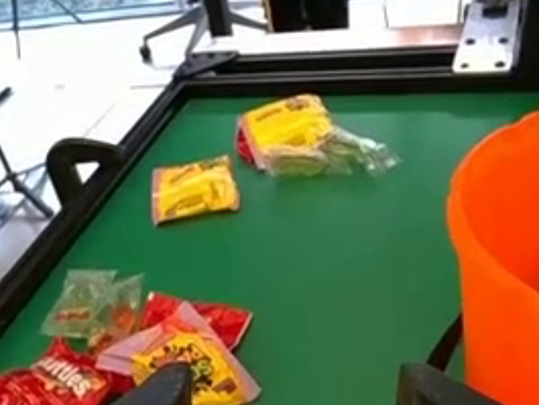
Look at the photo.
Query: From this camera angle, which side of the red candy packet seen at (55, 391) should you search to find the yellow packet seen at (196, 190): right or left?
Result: right
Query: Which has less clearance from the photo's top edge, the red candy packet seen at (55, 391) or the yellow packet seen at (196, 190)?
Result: the yellow packet
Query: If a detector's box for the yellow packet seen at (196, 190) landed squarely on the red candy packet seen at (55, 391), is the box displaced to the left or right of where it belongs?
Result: left
